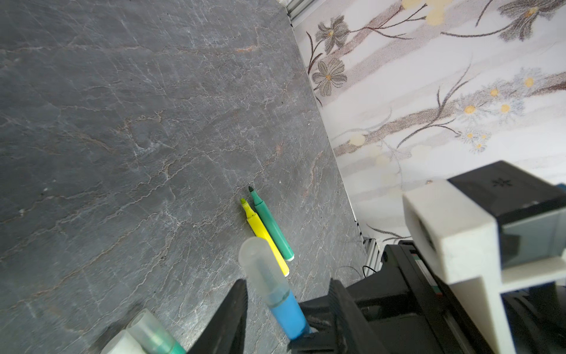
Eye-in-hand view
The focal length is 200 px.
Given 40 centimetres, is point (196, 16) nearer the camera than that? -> Yep
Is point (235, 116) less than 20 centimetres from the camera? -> Nope
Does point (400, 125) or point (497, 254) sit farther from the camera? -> point (400, 125)
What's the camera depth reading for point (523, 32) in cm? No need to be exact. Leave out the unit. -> 40
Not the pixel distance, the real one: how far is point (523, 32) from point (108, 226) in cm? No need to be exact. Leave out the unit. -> 73
